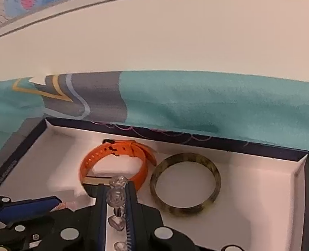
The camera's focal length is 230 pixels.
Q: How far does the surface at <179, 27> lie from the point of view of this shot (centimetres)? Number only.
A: 22.7
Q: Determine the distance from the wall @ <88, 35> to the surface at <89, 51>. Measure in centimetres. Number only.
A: 2.3
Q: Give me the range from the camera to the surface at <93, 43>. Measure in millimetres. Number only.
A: 277
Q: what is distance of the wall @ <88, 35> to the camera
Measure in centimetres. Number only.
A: 27.1
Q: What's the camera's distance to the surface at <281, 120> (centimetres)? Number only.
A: 22.3
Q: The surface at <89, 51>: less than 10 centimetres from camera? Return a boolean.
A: false
